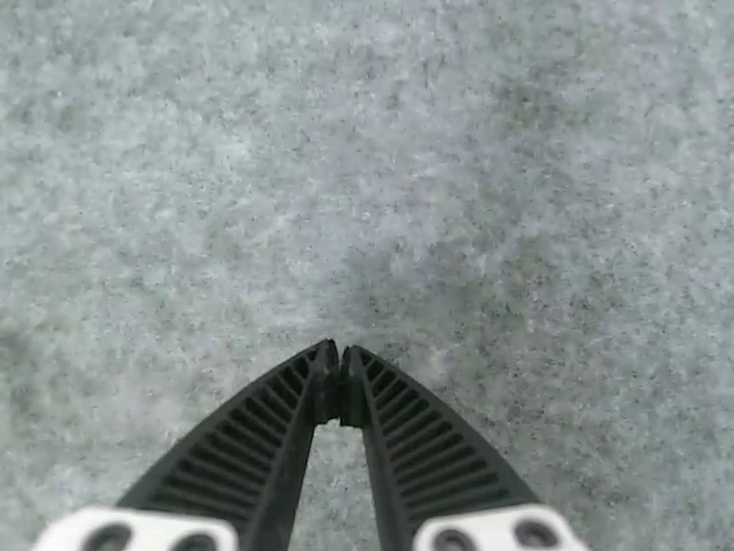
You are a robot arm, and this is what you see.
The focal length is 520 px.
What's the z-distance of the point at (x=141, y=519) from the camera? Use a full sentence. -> The distance between the lens and the point at (x=141, y=519) is 2.9 in.
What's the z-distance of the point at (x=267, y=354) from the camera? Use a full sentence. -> The distance between the lens and the point at (x=267, y=354) is 5.9 in.
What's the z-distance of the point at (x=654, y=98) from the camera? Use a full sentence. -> The distance between the lens and the point at (x=654, y=98) is 6.2 in.
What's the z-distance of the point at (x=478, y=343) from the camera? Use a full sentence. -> The distance between the lens and the point at (x=478, y=343) is 5.9 in.
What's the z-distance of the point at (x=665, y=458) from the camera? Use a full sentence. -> The distance between the lens and the point at (x=665, y=458) is 5.8 in.
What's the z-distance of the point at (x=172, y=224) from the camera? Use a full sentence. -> The distance between the lens and the point at (x=172, y=224) is 6.0 in.
